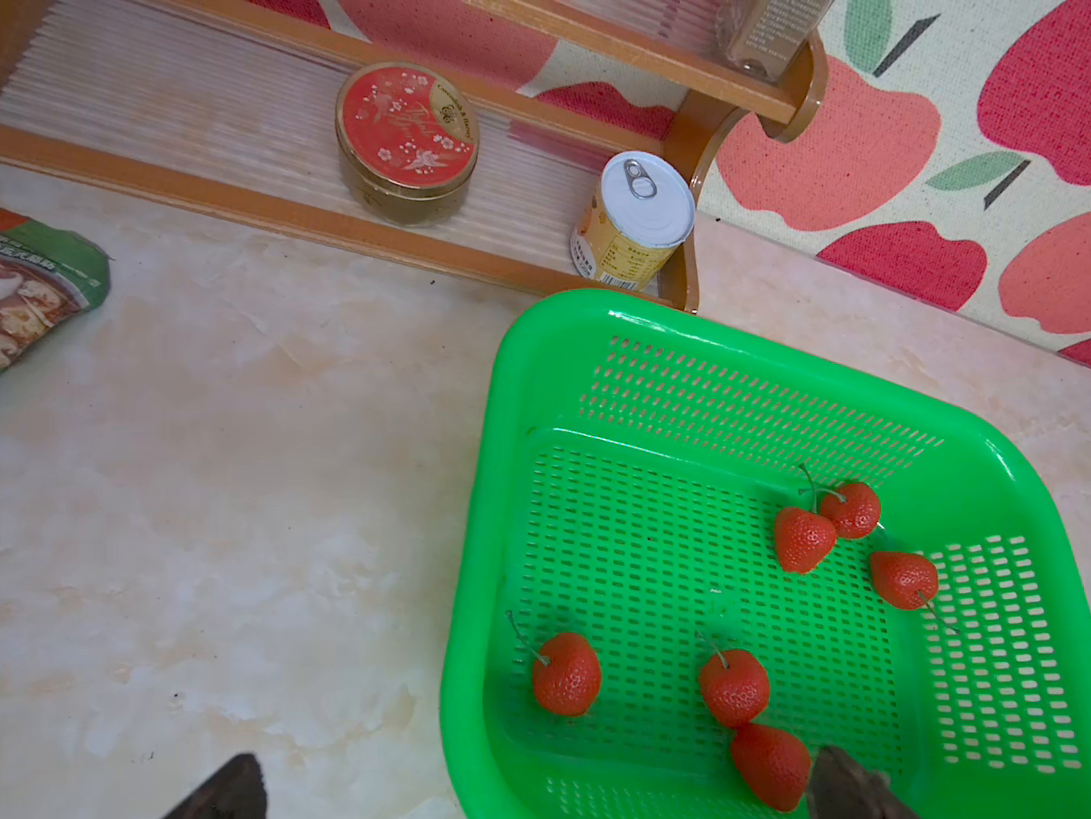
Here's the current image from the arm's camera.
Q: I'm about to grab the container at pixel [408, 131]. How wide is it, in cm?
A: About 9.5 centimetres.
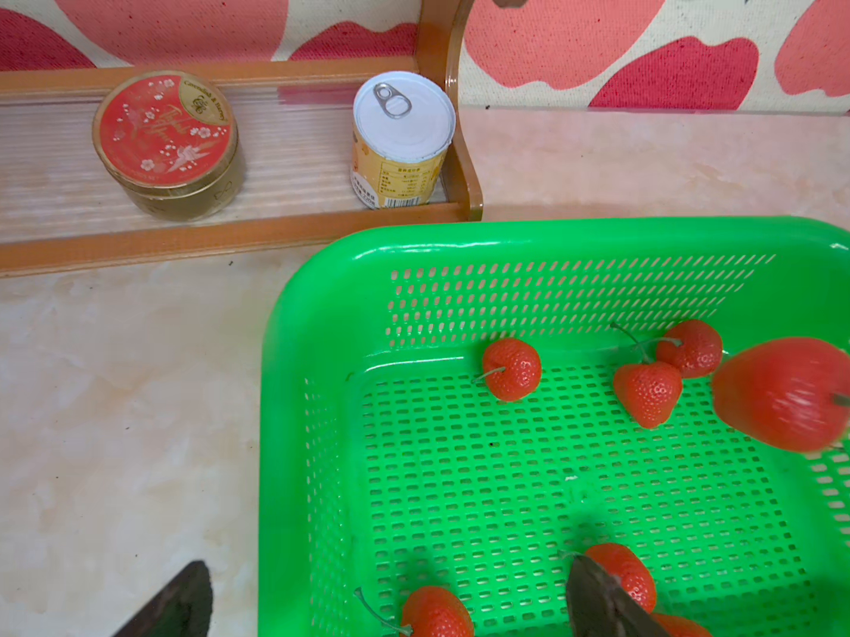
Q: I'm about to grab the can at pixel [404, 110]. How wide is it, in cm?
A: About 6.9 centimetres.
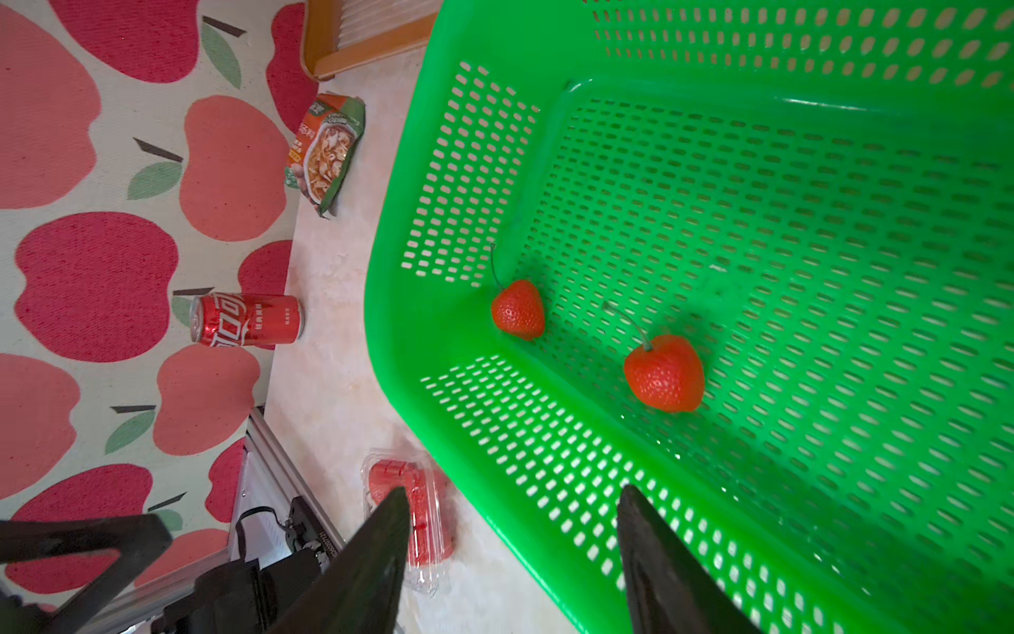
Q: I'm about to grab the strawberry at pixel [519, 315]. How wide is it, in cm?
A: About 3.7 centimetres.
